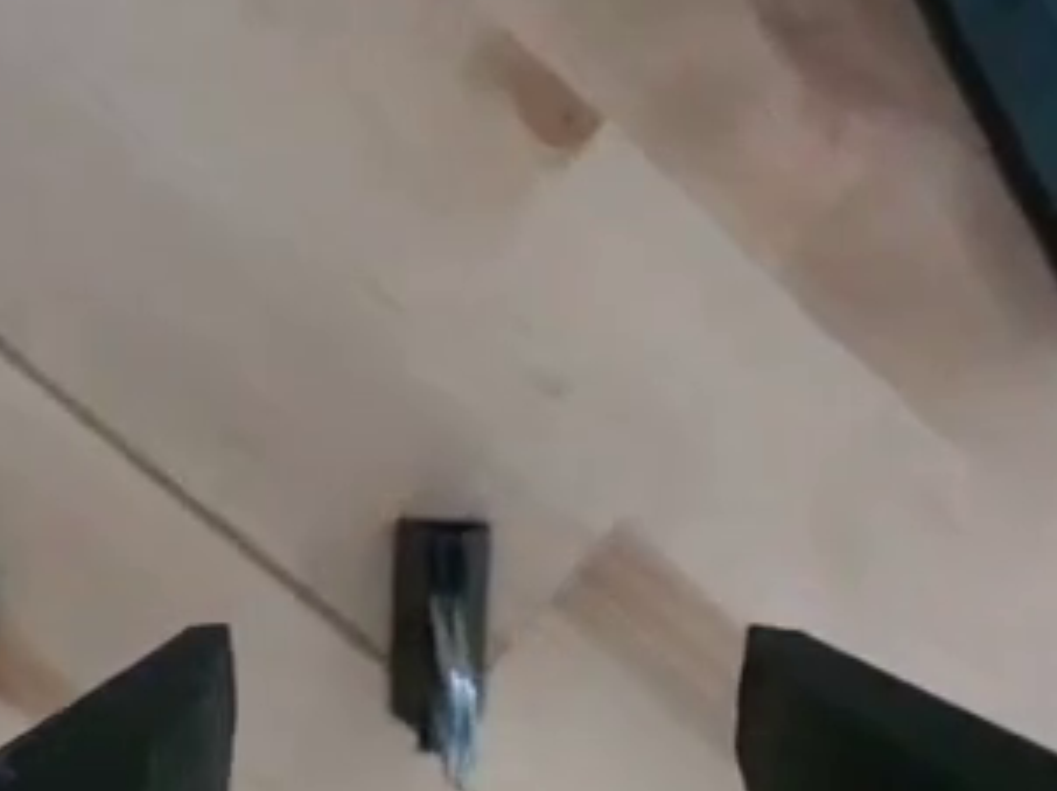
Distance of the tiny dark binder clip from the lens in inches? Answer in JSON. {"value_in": 6.9}
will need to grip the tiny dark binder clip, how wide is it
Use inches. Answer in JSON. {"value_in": 0.6}
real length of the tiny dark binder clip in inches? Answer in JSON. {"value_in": 1.5}
